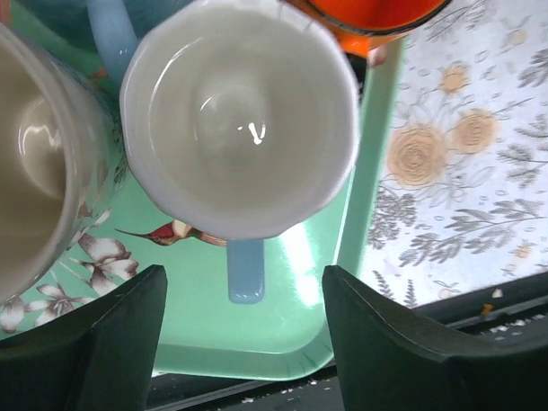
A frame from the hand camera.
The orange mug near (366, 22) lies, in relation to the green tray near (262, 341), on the right side of it in the image.
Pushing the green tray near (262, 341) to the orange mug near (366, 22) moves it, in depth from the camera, closer
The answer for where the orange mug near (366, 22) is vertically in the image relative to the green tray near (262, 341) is up.
